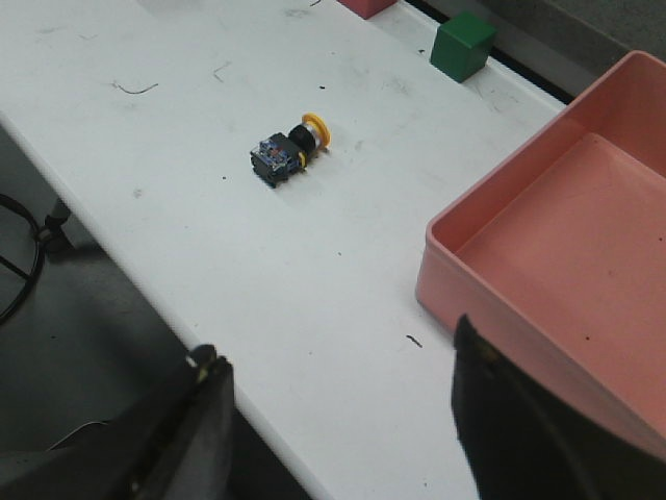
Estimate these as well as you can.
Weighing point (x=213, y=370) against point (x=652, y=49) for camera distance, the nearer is point (x=213, y=370).
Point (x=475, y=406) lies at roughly 0.10 metres from the camera.
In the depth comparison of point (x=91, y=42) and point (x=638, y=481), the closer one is point (x=638, y=481).
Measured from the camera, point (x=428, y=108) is 0.57 metres away.
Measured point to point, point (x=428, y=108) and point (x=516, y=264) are 0.21 metres apart.
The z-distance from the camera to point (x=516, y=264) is 0.47 metres.
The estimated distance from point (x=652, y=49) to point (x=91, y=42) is 0.59 metres.
